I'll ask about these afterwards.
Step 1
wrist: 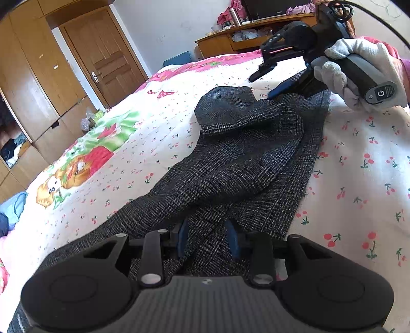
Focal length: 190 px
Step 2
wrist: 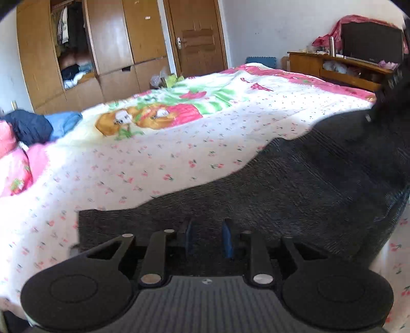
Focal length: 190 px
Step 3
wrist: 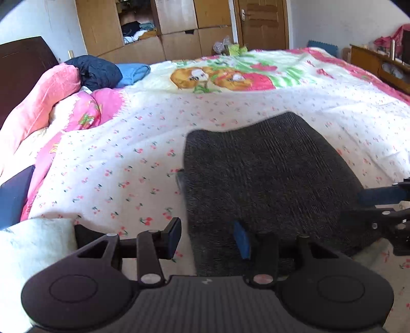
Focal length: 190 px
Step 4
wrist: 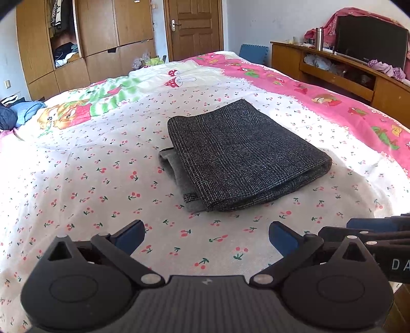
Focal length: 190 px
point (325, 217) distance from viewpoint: 0.6 feet
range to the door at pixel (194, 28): 7.5 feet
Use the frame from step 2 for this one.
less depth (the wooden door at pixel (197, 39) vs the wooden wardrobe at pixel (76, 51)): the wooden wardrobe
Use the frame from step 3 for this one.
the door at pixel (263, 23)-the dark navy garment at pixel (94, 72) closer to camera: the dark navy garment
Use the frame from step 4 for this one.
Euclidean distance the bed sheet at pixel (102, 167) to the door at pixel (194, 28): 10.0 feet
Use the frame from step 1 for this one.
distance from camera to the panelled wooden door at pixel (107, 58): 7.4 feet
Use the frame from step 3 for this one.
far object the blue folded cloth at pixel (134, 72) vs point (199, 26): point (199, 26)
